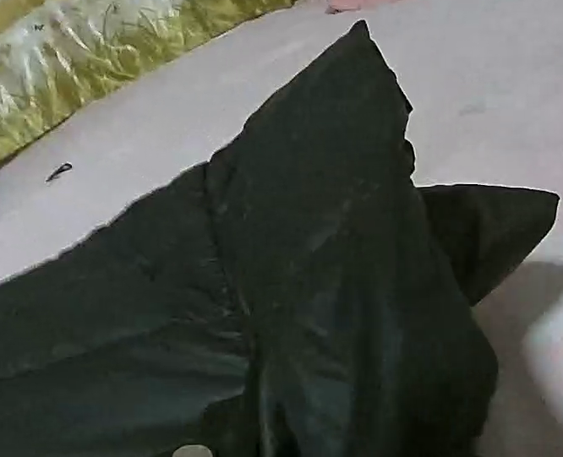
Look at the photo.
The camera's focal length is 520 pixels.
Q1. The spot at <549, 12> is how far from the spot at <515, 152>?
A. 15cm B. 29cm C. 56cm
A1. B.

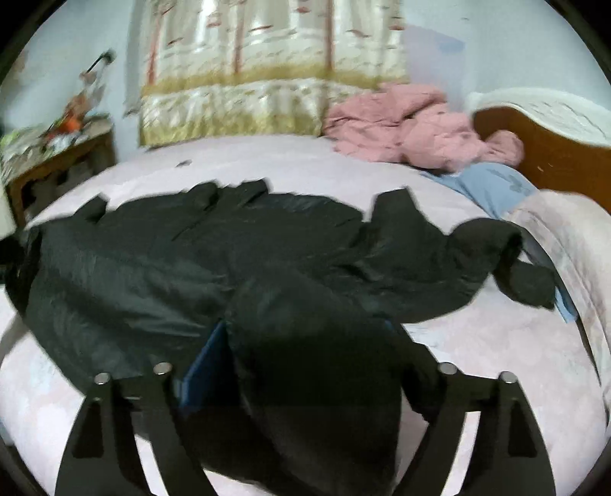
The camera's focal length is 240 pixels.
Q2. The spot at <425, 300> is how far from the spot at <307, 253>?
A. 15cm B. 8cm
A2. A.

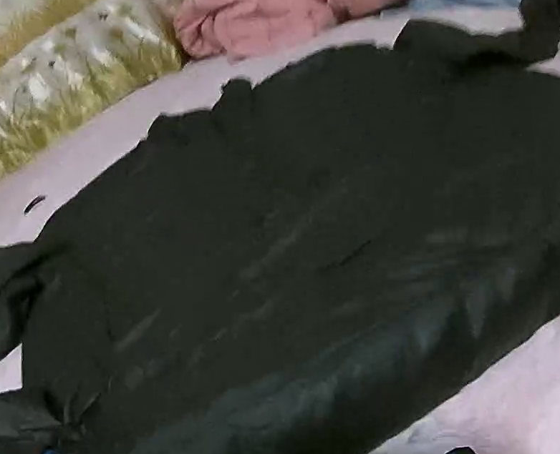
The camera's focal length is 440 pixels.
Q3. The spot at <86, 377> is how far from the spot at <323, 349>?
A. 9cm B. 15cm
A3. B.

